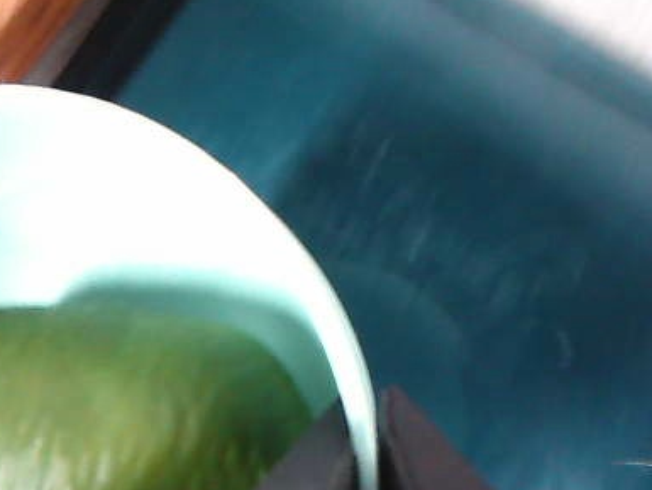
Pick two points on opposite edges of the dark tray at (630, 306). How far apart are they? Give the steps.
Real span ≈ 12.2 cm
Edge pixels: (381, 386), (608, 58)
Span in pixels = √((608 - 381)² + (386 - 58)²) = 399 px
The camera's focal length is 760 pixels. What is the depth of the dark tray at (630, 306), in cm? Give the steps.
Depth = focal length × real span / span in pixels = 760 × 12.2 / 399 = 23.2 cm
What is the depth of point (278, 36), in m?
0.25
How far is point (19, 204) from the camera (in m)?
0.14
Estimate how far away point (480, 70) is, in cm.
24.0
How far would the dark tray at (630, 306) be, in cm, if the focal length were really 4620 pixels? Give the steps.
Depth = focal length × real span / span in pixels = 4620 × 12.2 / 399 = 141.3 cm
